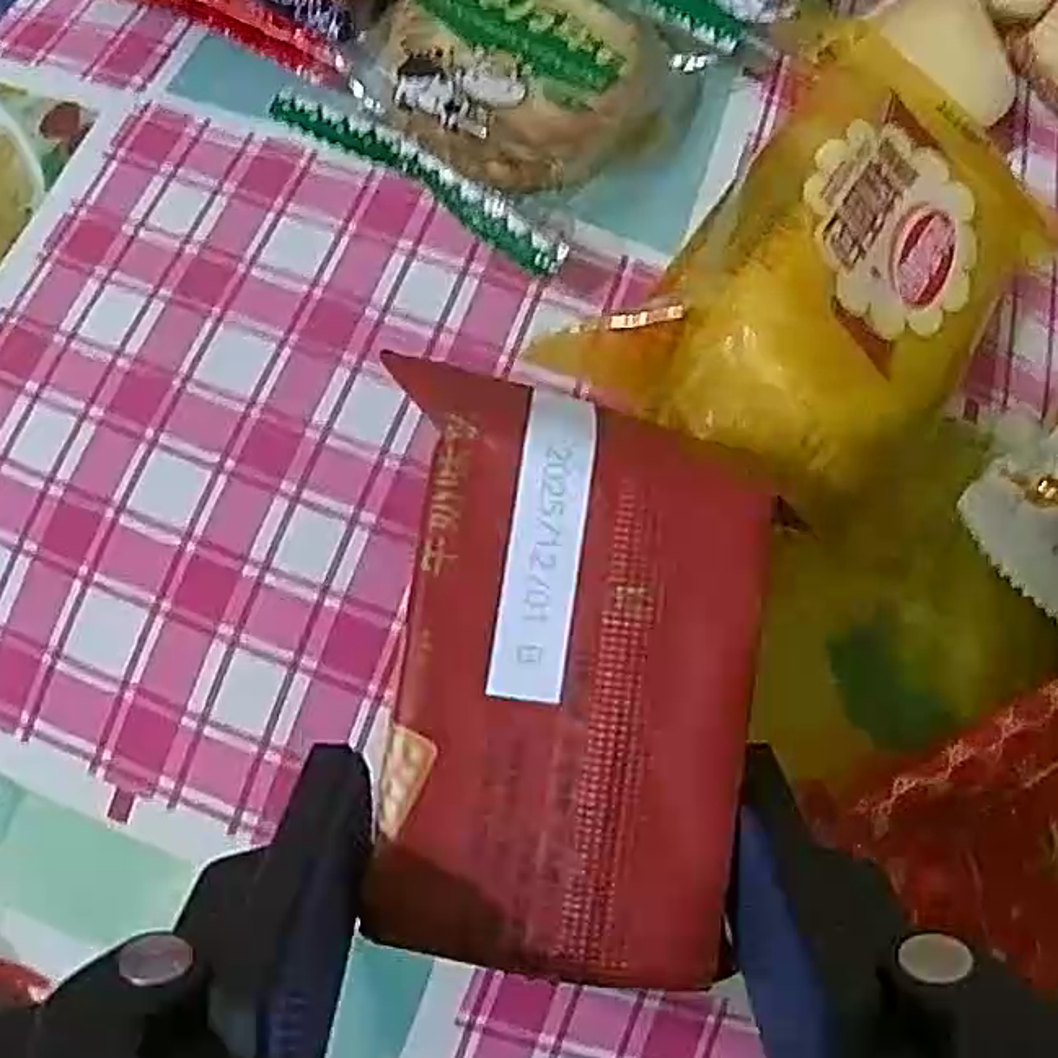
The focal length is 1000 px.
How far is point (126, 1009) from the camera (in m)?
0.068
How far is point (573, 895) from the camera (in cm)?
9.9
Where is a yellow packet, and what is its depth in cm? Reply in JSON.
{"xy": [830, 297], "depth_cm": 14.7}
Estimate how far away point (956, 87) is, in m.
0.193
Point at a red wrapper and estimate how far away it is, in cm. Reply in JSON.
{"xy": [586, 577], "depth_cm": 10.8}
